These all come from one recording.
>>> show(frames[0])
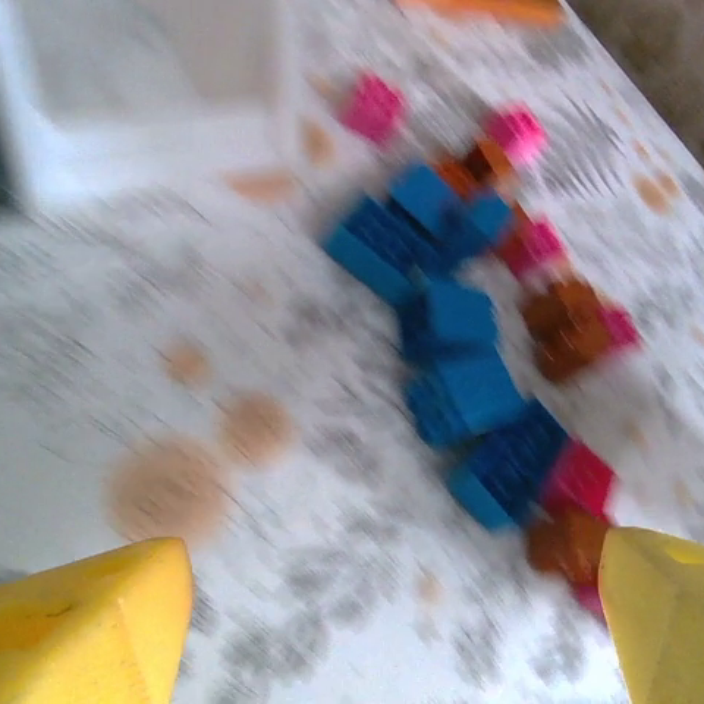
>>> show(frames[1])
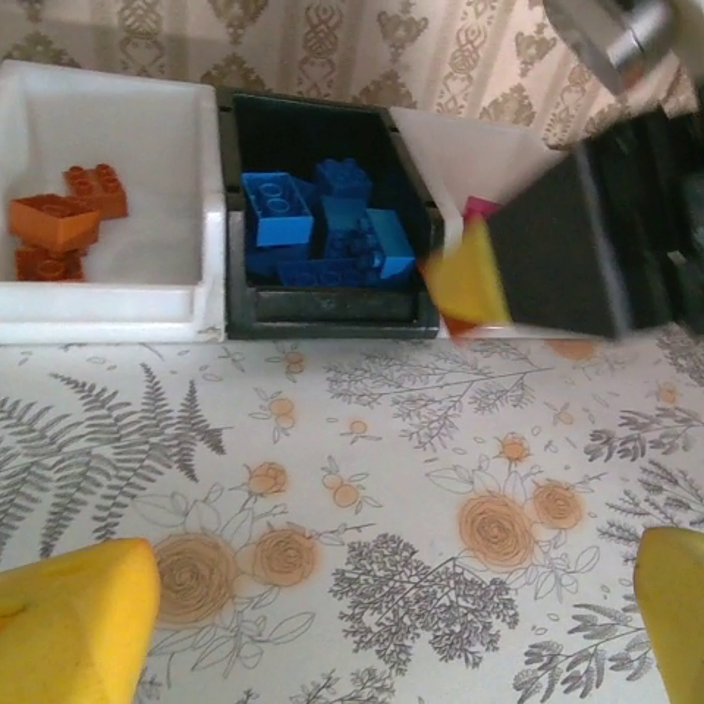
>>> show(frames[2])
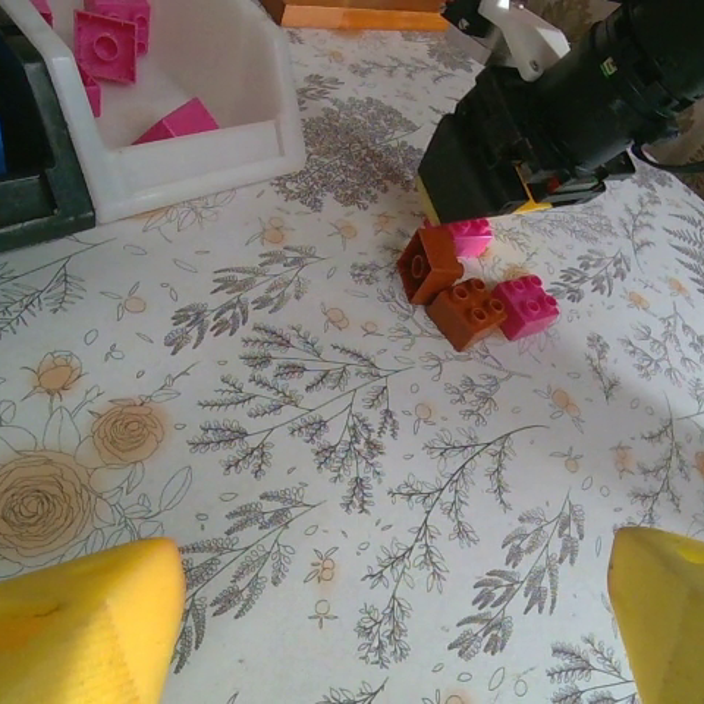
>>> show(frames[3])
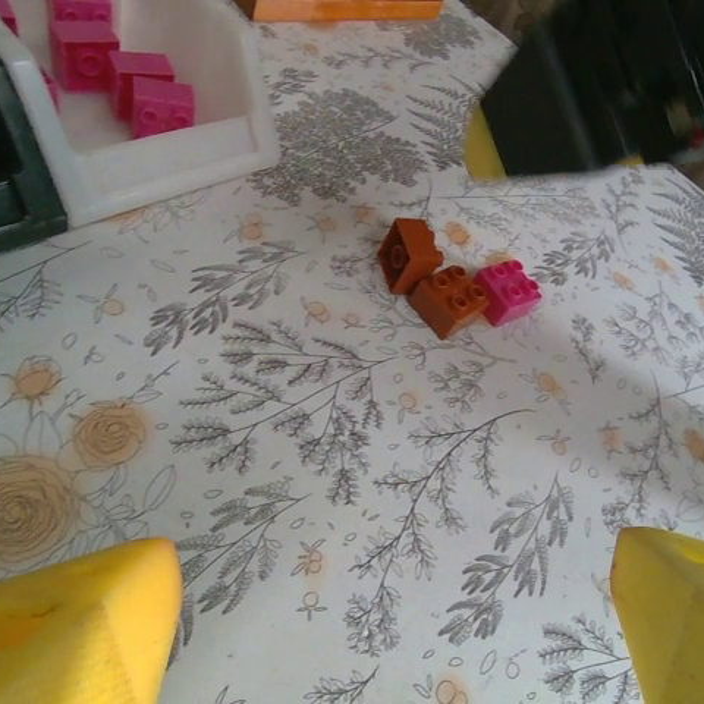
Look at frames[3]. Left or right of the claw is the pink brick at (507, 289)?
Looks like right.
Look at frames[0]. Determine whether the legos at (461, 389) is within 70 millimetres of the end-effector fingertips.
No.
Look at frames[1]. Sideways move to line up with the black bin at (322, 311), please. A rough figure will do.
Estimate: 37 millimetres left.
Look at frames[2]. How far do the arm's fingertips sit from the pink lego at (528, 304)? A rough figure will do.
It measures 267 millimetres.
